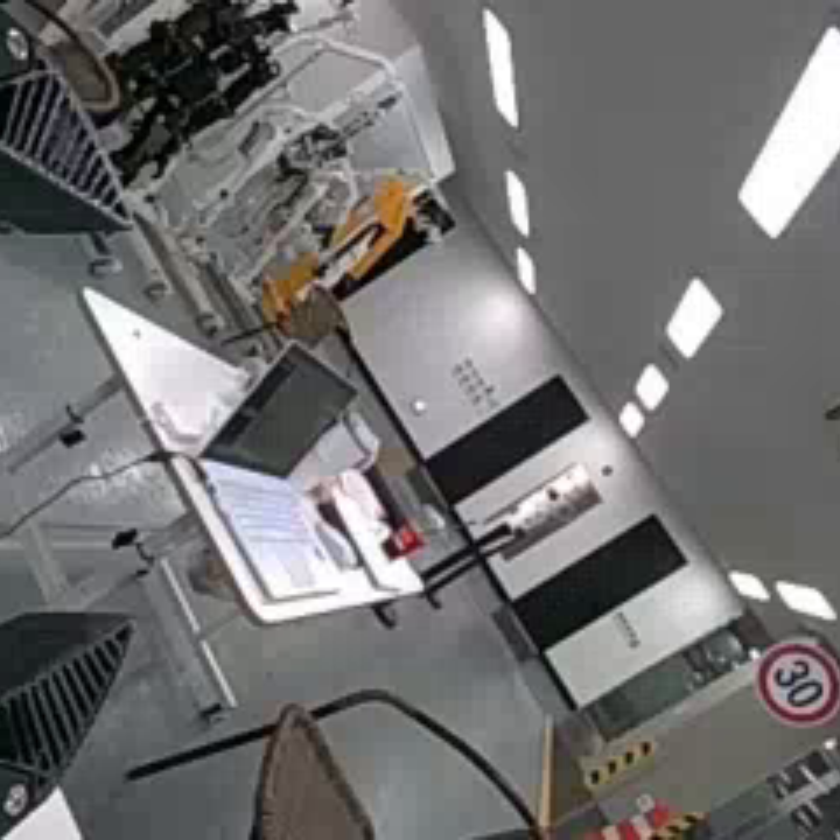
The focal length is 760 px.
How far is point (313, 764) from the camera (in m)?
1.564
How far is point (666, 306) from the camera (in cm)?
565.7
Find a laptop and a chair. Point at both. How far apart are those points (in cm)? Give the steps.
Laptop: pixel (285, 411), depth ≈ 127.5 cm
Chair: pixel (313, 789), depth ≈ 150.3 cm
Gap in the image plane ≈ 75.1 cm
Depth gap = 150.3 - 127.5 = 22.8 cm
Total distance = √(gap in the image plane² + depth gap²) = √(75.1² + 22.8²) = 78.5 cm
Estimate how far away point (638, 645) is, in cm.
912.3
